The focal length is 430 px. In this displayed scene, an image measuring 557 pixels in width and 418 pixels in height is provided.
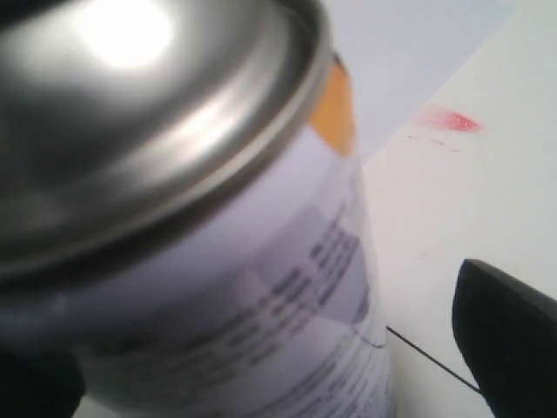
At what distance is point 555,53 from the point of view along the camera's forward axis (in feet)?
0.784

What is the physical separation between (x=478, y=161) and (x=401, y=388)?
0.111 meters

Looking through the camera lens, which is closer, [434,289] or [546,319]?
[546,319]

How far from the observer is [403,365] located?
0.150 meters

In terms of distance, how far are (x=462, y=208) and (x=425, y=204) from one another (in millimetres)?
15

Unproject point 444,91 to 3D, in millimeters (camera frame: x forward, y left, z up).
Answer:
(239, -92, 55)

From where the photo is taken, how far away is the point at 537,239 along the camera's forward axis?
0.170 metres

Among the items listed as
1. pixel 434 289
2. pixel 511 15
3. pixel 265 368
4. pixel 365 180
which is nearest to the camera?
pixel 265 368

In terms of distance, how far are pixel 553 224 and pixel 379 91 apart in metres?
0.118

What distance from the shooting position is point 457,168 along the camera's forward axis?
0.661 ft

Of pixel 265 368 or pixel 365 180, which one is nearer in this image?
pixel 265 368

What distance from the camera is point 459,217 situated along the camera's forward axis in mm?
184

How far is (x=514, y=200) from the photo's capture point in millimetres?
183

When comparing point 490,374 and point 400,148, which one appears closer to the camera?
point 490,374

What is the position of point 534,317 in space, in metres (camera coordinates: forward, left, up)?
(0.079, -0.047, -0.023)

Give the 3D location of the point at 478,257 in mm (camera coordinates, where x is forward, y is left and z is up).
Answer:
(170, -79, -26)

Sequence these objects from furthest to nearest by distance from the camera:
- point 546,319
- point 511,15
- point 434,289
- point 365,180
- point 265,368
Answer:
point 511,15 > point 365,180 > point 434,289 > point 546,319 > point 265,368

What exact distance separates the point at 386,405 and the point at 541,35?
236 mm

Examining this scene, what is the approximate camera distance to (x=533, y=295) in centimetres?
8.4

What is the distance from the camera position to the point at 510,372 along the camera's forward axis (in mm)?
86

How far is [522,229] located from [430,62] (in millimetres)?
126

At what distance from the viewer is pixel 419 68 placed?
25.7cm

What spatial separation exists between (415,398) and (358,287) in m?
0.099
